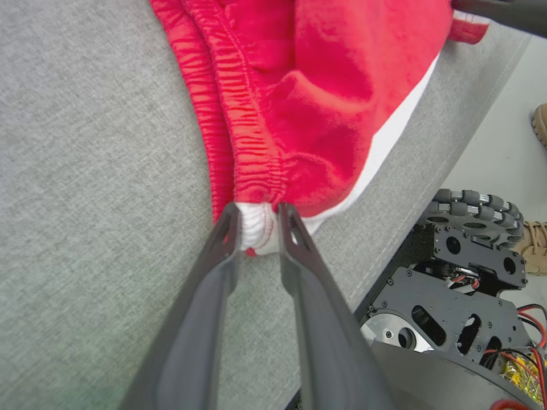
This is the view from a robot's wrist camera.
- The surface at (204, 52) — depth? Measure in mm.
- That's 113 mm.
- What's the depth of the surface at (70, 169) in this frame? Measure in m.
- I'd estimate 0.09 m.
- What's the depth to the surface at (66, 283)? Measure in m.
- Close to 0.09 m.
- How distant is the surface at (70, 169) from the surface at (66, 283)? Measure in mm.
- It's about 39 mm.
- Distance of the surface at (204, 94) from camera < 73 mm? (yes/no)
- No
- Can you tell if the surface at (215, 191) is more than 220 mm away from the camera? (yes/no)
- No
